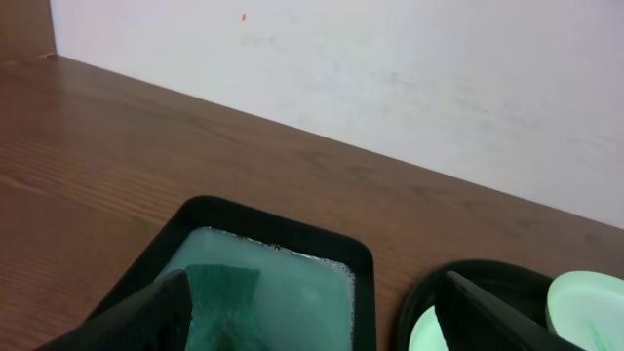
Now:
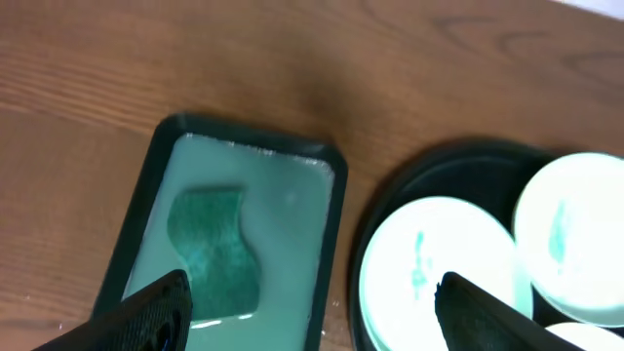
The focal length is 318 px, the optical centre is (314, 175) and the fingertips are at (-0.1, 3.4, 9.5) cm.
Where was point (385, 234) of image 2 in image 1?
[424, 337]
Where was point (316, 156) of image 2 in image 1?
[335, 258]
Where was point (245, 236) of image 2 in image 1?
[259, 325]
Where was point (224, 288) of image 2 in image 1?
out of view
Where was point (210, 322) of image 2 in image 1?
out of view
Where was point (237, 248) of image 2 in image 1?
[253, 331]
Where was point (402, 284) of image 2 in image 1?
out of view
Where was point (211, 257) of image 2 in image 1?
[222, 332]
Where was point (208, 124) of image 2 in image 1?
[233, 208]
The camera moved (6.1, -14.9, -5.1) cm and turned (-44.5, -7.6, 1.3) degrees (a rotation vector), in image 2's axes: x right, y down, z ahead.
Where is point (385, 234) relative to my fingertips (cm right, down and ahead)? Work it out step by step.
Same point in image 1: (424, 337)
Lens distortion: small
With the camera's turn undone = (424, 337) rotated by (44.5, 7.6, -1.3) degrees = (467, 73)
Parallax in y = 73 − 234 = -161 px
Pixels from centre = 73 − 175 = -102 px
Depth = (focal length × move down − pixels from centre × move ahead) ÷ parallax = (318 × (-14.9) − (-102) × (-5.1)) ÷ (-161) = (-4738.2 − 520.2) ÷ (-161) = -5258.4 ÷ (-161) = 32.7 cm
Right of the camera = (x − centre x) × depth ÷ focal length = (385 − 314) × 32.7 ÷ 318 = 7.3 cm
Down from the camera = (y − centre y) × depth ÷ focal length = (234 − 175) × 32.7 ÷ 318 = 6.1 cm
Offset = (right, down, depth) − fingertips = (7.3, 6.1, 32.7) − (-0.1, 3.4, 9.5) = (7.4, 2.7, 23.2) cm
Between the fingers? no
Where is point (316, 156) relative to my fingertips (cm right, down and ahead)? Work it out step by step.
Same point in image 1: (335, 258)
Lens distortion: small
With the camera's turn undone = (335, 258) rotated by (44.5, 7.6, -1.3) degrees = (384, -10)
Parallax in y = -10 − 156 = -166 px
Pixels from centre = -10 − 175 = -185 px
Depth = (focal length × move down − pixels from centre × move ahead) ÷ parallax = (318 × (-14.9) − (-185) × (-5.1)) ÷ (-166) = (-4738.2 − 943.5) ÷ (-166) = -5681.7 ÷ (-166) = 34.2 cm
Right of the camera = (x − centre x) × depth ÷ focal length = (316 − 314) × 34.2 ÷ 318 = 0.2 cm
Down from the camera = (y − centre y) × depth ÷ focal length = (156 − 175) × 34.2 ÷ 318 = -2.0 cm
Offset = (right, down, depth) − fingertips = (0.2, -2.0, 34.2) − (-0.1, 3.4, 9.5) = (0.3, -5.4, 24.7) cm
Between the fingers? no
